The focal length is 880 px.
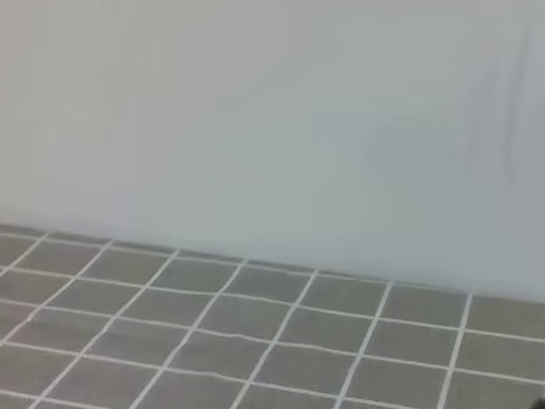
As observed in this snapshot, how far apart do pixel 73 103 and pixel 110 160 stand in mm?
41

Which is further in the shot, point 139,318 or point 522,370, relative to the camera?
point 139,318

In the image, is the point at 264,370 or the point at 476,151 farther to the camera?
the point at 476,151

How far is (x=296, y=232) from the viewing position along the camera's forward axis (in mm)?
546

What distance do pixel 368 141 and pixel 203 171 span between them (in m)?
0.110

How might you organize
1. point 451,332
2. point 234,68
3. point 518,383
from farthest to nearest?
1. point 234,68
2. point 451,332
3. point 518,383

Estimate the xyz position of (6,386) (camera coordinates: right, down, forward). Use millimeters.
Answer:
(-134, 92, 444)

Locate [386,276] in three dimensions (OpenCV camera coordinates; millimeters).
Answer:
(69, 44, 534)

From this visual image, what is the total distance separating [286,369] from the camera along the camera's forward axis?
45.0 cm

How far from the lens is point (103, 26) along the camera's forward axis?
53.6cm

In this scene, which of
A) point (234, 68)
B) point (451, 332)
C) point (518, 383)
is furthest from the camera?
point (234, 68)

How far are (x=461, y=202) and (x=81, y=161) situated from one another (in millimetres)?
247

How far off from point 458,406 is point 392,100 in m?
0.173

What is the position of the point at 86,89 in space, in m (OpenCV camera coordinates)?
(-0.115, -0.071, 0.559)

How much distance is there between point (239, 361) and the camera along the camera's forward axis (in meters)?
0.457

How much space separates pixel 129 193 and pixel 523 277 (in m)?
0.254

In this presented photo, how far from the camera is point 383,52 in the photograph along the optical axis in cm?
48.2

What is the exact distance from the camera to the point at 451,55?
1.540 feet

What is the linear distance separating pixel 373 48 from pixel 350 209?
97 mm

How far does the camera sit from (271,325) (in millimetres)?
489

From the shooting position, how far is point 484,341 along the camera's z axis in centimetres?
46.7

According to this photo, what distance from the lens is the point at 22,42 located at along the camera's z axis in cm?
56.2

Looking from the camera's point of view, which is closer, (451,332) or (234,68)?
(451,332)
